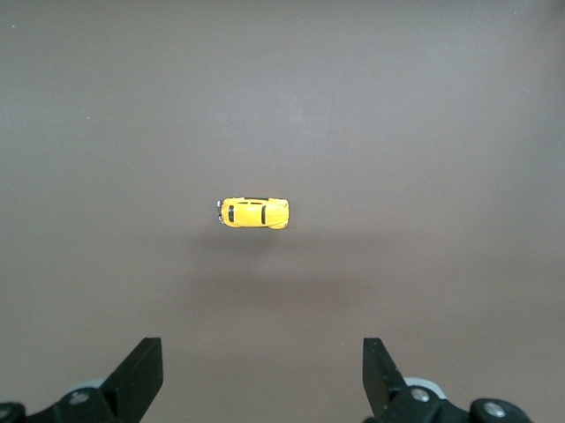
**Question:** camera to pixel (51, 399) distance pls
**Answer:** Approximately 61.6 centimeters

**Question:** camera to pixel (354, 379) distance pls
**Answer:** Approximately 59.7 centimeters

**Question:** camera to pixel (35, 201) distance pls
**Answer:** Approximately 56.4 centimeters

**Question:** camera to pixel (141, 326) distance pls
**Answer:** Approximately 59.2 centimeters

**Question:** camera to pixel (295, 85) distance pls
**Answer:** Approximately 52.7 centimeters

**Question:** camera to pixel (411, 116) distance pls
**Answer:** Approximately 53.0 centimeters

